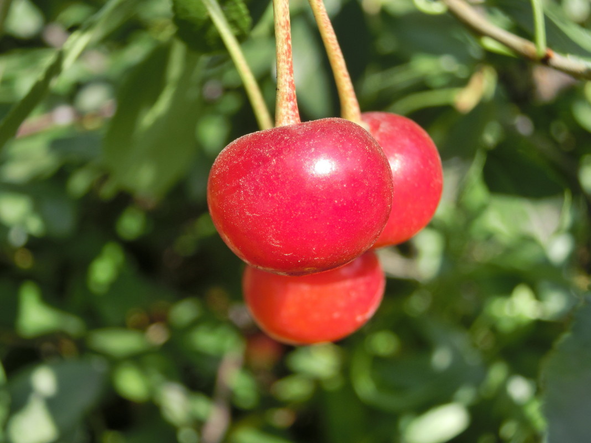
Distance of the point at x=561, y=50 relative to the ripe cherry near x=301, y=196? Approx. 46 mm.
Please determine how far apart the point at x=299, y=249 and the point at x=364, y=291 are. Approx. 26 mm.
Which one's further back, the ripe cherry near x=301, y=196 or the point at x=561, y=50? The point at x=561, y=50.
